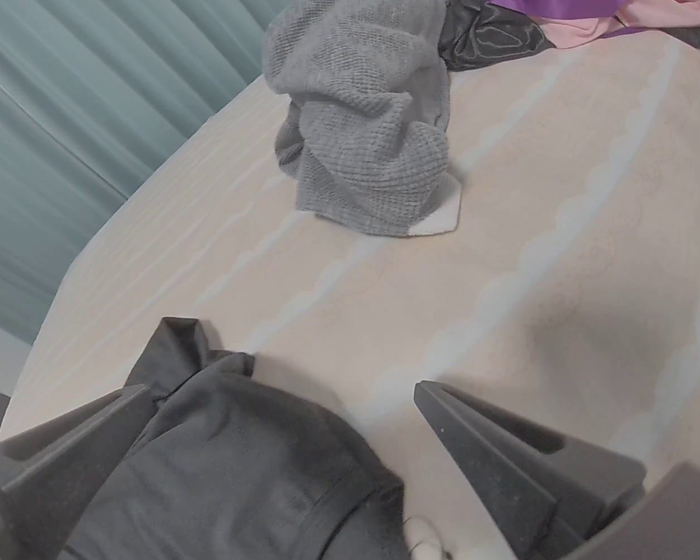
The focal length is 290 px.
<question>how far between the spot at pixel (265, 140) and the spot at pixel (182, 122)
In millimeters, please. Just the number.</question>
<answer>1000</answer>
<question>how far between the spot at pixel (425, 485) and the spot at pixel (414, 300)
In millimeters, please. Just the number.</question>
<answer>81</answer>
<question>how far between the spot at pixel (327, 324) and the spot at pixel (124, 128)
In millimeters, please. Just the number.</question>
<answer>1368</answer>
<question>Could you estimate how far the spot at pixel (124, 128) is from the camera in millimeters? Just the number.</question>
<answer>894</answer>
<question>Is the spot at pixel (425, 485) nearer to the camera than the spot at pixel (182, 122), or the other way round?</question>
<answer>spot at pixel (425, 485)</answer>
